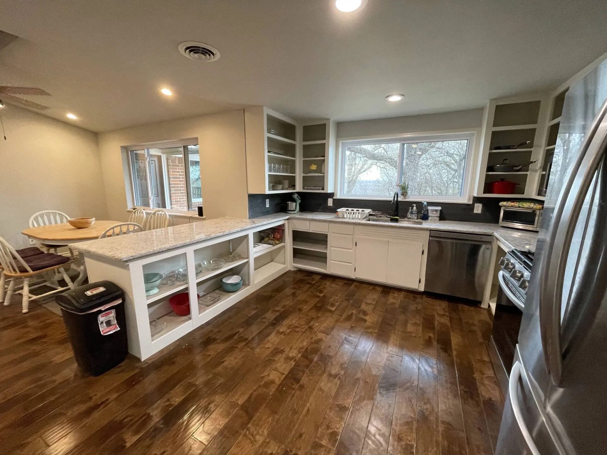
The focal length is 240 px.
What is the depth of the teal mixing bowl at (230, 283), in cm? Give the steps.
Opposite edges: (220, 282), (242, 282)
Actual size ≈ 25.1 cm
Apparent size = 242 − 220 = 22 px
Depth = focal length × actual size ÷ apparent size = 240 × 25.1 ÷ 22 = 273.8 cm
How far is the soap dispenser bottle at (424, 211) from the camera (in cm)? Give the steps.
Opposite edges: (425, 201), (424, 220)
Actual size ≈ 24.6 cm
Apparent size = √((425 − 424)² + (220 − 201)²) = 19 px
Depth = focal length × actual size ÷ apparent size = 240 × 24.6 ÷ 19 = 310.7 cm
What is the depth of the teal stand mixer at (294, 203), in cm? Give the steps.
Opposite edges: (294, 193), (294, 213)
Actual size ≈ 31.9 cm
Apparent size = 213 − 193 = 20 px
Depth = focal length × actual size ÷ apparent size = 240 × 31.9 ÷ 20 = 382.8 cm
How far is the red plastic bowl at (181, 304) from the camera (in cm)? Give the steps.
Opposite edges: (180, 293), (180, 316)
Actual size ≈ 22.0 cm
Apparent size = 316 − 293 = 23 px
Depth = focal length × actual size ÷ apparent size = 240 × 22.0 ÷ 23 = 229.6 cm
